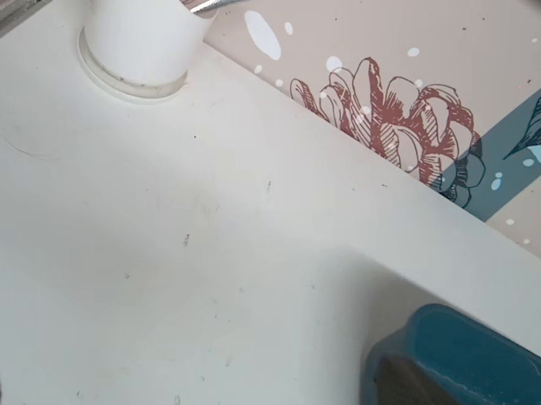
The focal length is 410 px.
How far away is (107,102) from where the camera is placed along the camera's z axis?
36.9 centimetres

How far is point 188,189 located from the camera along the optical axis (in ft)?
1.228

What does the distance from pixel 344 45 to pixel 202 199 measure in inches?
9.35

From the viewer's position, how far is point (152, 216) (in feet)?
1.120

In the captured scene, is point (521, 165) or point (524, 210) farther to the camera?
point (524, 210)

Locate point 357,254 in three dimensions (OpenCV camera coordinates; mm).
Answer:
(81, 44, 452)

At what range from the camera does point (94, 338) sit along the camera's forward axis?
0.902ft

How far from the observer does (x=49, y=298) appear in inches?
10.56

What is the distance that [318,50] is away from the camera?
1.576 ft

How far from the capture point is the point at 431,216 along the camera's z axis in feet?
1.816

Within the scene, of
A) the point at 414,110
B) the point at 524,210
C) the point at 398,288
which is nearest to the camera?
the point at 398,288

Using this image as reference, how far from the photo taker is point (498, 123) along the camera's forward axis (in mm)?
518

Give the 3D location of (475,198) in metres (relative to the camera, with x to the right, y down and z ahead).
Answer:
(0.248, -0.011, 0.588)

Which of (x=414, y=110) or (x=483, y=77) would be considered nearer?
(x=483, y=77)

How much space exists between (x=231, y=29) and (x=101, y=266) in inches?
12.09

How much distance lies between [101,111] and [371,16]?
297mm

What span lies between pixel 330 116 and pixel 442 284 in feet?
0.686

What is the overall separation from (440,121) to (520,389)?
0.835 feet

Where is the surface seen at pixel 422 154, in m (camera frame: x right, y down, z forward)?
(0.179, -0.060, 0.554)

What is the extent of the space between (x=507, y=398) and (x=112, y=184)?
0.382 metres

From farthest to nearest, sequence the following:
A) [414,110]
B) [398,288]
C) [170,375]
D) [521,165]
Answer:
[521,165]
[414,110]
[398,288]
[170,375]

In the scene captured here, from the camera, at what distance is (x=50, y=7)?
38.8cm

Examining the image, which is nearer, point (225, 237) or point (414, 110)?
point (225, 237)
